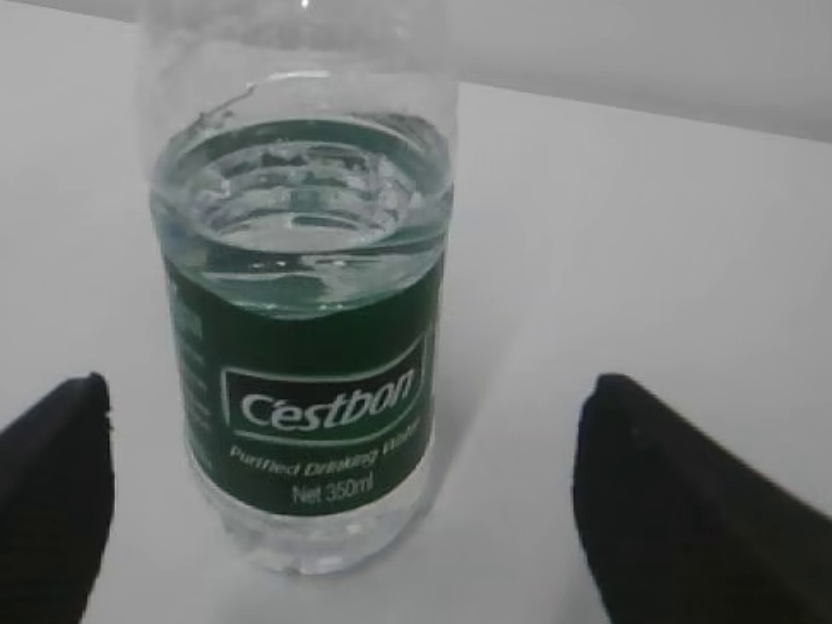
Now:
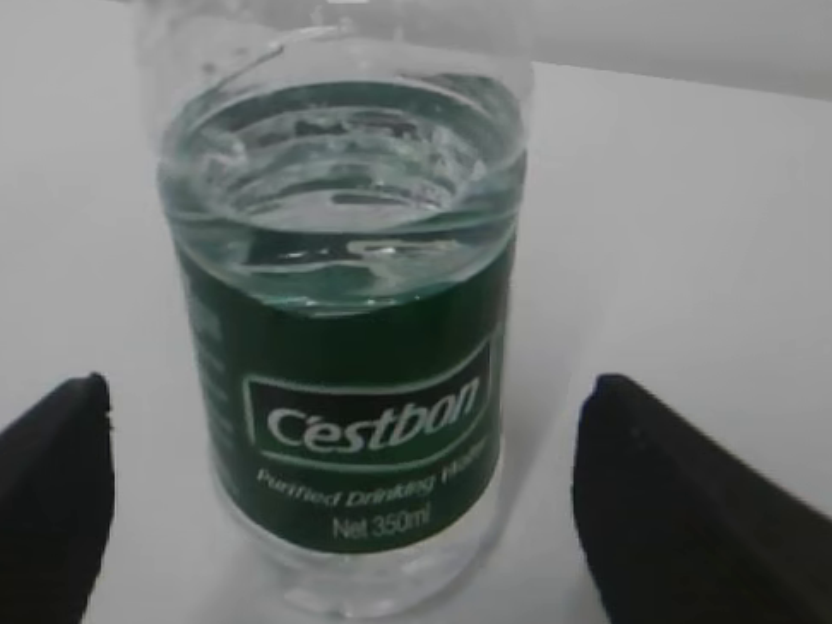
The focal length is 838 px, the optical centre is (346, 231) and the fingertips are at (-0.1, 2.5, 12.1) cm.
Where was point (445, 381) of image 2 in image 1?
[387, 371]
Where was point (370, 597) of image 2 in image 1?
[322, 555]
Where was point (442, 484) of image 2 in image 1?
[383, 457]
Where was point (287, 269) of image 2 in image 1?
[253, 278]
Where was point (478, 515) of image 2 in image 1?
[413, 483]
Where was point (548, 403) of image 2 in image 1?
[477, 389]
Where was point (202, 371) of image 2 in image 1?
[183, 362]
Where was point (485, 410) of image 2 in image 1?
[419, 395]
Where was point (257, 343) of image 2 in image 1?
[232, 340]
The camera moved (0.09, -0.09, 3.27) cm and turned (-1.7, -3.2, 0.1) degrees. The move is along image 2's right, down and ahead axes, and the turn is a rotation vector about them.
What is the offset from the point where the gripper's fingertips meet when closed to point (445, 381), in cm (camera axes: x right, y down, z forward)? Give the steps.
Match in image 1: (387, 371)
Lens distortion: small
Without the rotation = (387, 371) rotated by (1.7, 3.2, -0.1) degrees = (434, 346)
Shift in y = 346 − 381 = -35 px
Pixels from centre = 346 − 231 = 115 px
Depth = (focal length × move down − pixels from centre × move ahead) / shift = (838 × (-0.09) − 115 × 3.27) / (-35) = (-75.42 − 376.05) / (-35) = -451.47 / (-35) = 12.9 cm
Right of the camera = (x − centre x) × depth / focal length = (445 − 346) × 12.9 / 838 = 1.5 cm
Down from the camera = (y − centre y) × depth / focal length = (381 − 231) × 12.9 / 838 = 2.3 cm
Offset = (right, down, depth) − fingertips = (1.5, 2.3, 12.9) − (-0.1, 2.5, 12.1) = (1.6, -0.2, 0.8) cm
Is that point where the fingertips would close? maybe
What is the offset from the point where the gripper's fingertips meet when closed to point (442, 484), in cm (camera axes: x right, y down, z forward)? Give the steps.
Match in image 1: (383, 457)
Lens distortion: small
Without the rotation = (383, 457) rotated by (1.7, 3.2, -0.1) degrees = (430, 431)
Shift in y = 431 − 484 = -53 px
Pixels from centre = 431 − 231 = 200 px
Depth = (focal length × move down − pixels from centre × move ahead) / shift = (838 × (-0.09) − 200 × 3.27) / (-53) = (-75.42 − 654) / (-53) = -729.42 / (-53) = 13.8 cm
Right of the camera = (x − centre x) × depth / focal length = (442 − 346) × 13.8 / 838 = 1.6 cm
Down from the camera = (y − centre y) × depth / focal length = (484 − 231) × 13.8 / 838 = 4.2 cm
Offset = (right, down, depth) − fingertips = (1.6, 4.2, 13.8) − (-0.1, 2.5, 12.1) = (1.7, 1.7, 1.7) cm
Is that point where the fingertips would close? no
